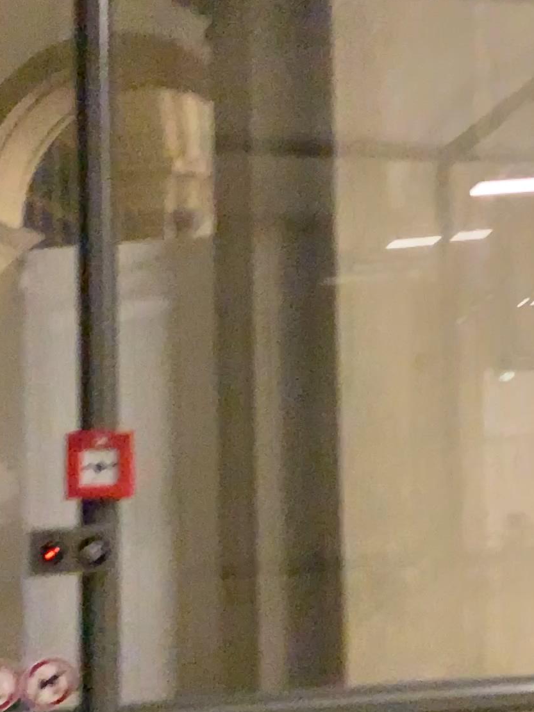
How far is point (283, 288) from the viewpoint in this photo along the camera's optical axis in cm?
276

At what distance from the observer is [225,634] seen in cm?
273

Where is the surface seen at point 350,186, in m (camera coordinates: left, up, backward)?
(-0.22, 0.44, -2.68)

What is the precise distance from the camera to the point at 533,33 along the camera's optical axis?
2860 millimetres

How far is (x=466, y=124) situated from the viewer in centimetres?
278

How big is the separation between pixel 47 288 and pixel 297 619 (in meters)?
1.15

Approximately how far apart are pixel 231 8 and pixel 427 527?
1547mm

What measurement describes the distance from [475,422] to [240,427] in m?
0.63

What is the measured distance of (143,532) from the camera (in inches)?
81.5

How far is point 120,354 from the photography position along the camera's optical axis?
2.09 metres

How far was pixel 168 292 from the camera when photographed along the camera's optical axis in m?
2.16

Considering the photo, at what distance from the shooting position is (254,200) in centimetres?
282

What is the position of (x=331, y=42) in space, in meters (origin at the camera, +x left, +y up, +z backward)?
(-0.17, 0.82, -2.71)

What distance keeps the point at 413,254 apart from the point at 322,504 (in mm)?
700

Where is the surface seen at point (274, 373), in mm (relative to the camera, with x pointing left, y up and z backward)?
(-19, -50, -2747)

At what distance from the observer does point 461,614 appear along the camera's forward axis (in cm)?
264
